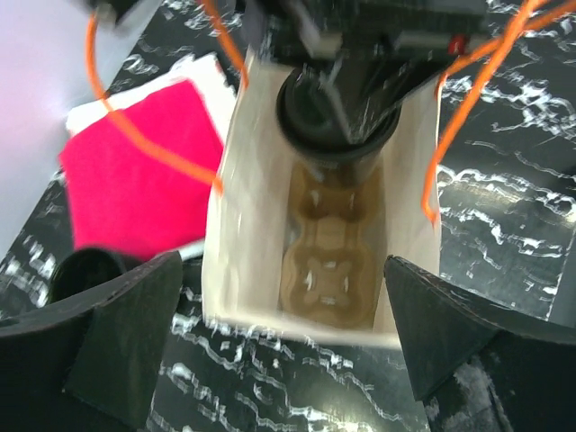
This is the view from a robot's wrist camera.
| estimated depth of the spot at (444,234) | 43 centimetres |
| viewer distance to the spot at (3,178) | 49 centimetres |
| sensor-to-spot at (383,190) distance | 41 centimetres |
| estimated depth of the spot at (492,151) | 45 centimetres |
